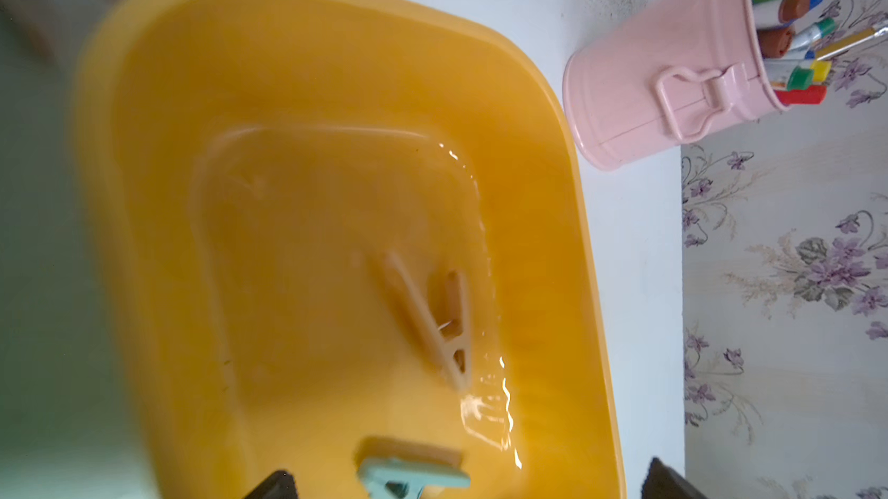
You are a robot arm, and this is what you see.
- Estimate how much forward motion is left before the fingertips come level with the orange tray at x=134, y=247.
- 0.013 meters in the pointing direction.
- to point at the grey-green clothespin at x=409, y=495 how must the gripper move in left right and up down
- Go 0.029 meters left and 0.070 meters down.
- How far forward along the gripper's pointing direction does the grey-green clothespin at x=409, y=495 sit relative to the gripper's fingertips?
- Around 0.045 meters forward.
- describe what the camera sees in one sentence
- A yellow-orange plastic tray holds a tan clothespin and a grey-green one, with a pink bucket of markers beside it and floral wallpaper behind.
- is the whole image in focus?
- No, the left side and nearby parts are blurry, while the right side is sharper.
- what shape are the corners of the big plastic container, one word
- Rounded
